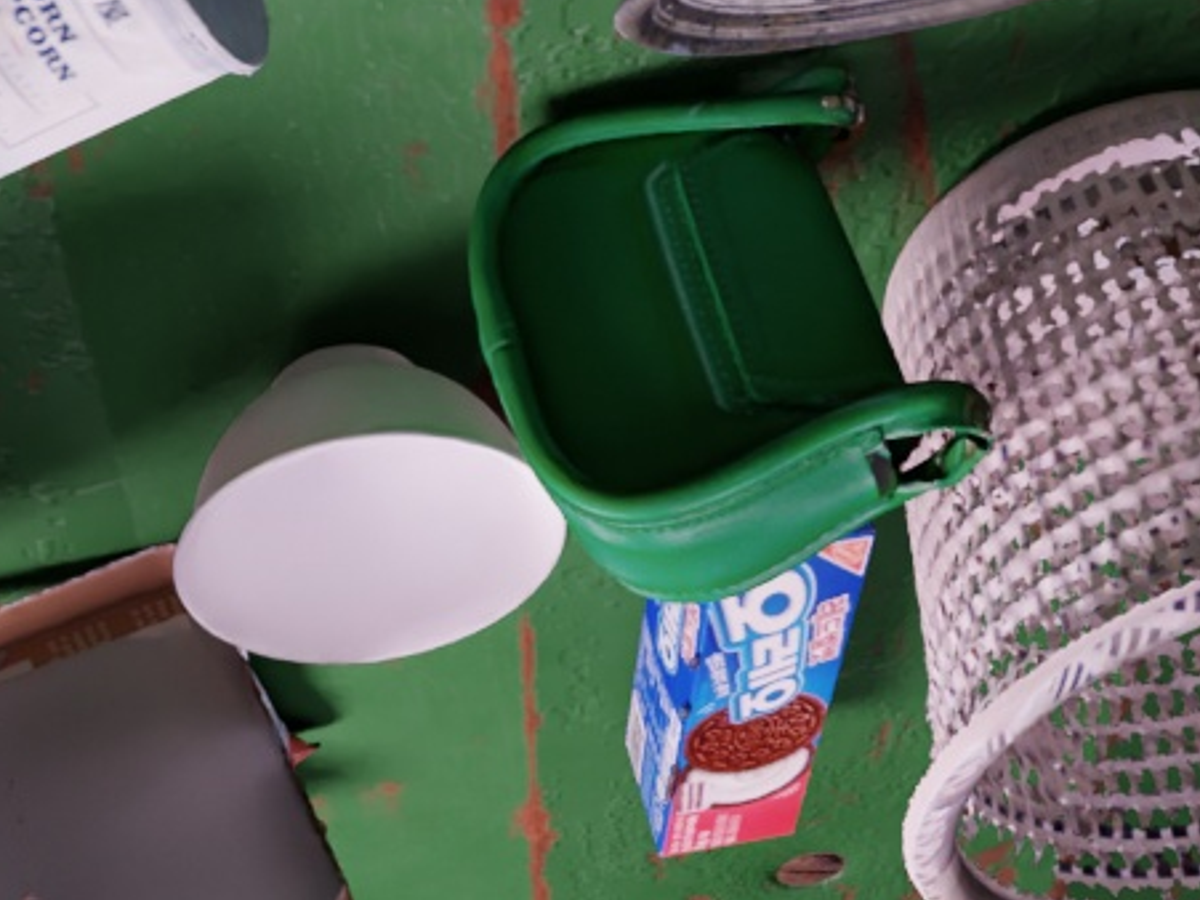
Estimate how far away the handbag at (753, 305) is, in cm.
66.3
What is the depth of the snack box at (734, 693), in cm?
86.9
